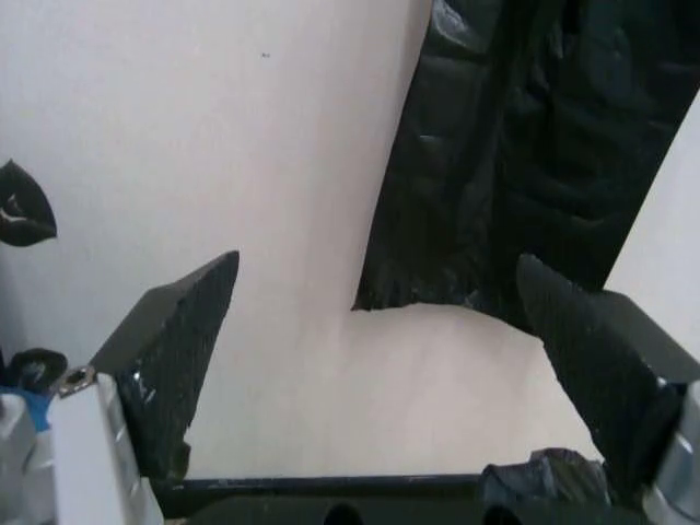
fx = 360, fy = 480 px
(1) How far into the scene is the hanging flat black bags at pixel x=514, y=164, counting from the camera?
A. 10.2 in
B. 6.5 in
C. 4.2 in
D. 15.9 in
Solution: D
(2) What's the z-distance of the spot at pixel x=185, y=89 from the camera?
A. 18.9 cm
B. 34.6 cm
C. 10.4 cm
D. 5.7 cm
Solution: B
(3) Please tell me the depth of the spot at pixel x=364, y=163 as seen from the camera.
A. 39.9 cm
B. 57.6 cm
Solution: A
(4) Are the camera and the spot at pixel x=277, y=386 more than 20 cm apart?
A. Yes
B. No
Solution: A
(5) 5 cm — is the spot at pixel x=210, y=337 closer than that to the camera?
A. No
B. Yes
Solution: A
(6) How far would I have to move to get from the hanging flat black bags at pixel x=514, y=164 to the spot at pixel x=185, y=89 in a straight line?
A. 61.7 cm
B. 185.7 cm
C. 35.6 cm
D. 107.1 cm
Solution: C
